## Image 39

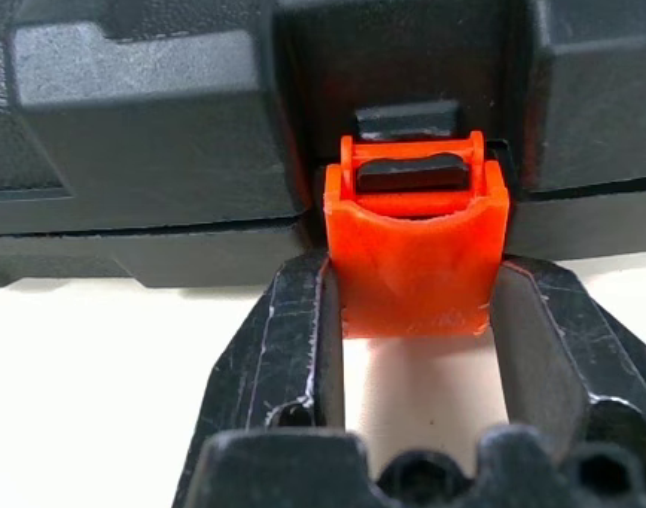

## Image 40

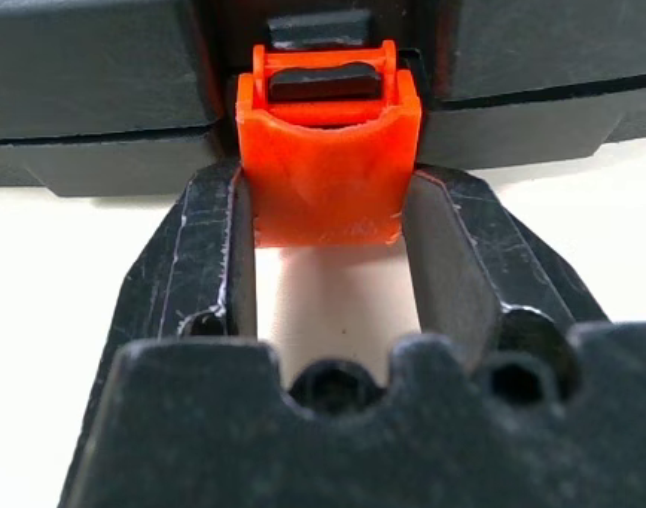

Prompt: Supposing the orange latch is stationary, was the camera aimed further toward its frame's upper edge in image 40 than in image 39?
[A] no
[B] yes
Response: A

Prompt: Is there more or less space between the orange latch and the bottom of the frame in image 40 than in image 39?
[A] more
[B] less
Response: A

